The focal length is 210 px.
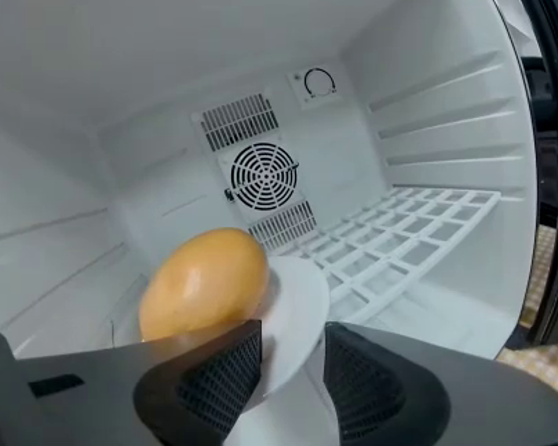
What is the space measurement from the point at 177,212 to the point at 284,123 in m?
0.170

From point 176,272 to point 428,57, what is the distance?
0.936ft

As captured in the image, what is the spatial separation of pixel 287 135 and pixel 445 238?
0.683 ft

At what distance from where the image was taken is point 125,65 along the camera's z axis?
12.2 cm

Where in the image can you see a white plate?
[294, 302]

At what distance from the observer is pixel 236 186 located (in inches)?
9.66

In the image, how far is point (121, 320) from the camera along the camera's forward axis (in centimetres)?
14.2

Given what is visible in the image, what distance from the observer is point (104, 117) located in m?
0.173

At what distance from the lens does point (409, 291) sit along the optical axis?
307 mm

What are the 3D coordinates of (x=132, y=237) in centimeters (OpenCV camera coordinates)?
(-17.1, 1.7, 21.8)

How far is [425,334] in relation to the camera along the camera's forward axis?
226 millimetres

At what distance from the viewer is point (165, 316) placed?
107 millimetres

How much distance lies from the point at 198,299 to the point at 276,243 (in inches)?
6.84

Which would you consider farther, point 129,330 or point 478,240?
point 478,240

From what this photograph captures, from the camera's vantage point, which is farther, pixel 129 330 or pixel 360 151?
pixel 360 151

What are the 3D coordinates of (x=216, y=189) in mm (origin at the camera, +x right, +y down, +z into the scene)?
(-73, -40, 240)

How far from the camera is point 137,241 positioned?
222 mm
